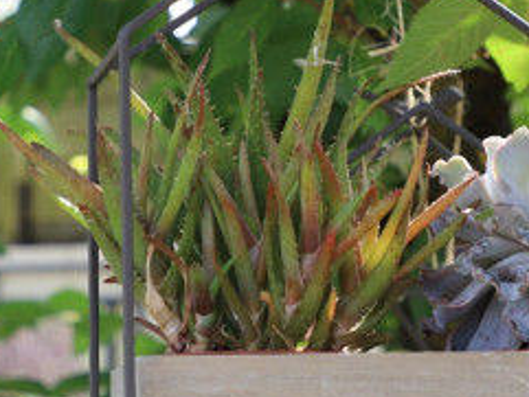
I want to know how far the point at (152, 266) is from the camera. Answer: 108.7 centimeters or so.
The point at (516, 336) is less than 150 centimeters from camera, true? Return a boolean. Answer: true
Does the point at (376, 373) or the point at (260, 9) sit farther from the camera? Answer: The more distant is the point at (260, 9).
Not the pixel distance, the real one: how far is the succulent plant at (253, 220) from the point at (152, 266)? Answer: roughly 4.9 centimeters
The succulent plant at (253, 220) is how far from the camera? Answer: Around 108.4 centimeters.
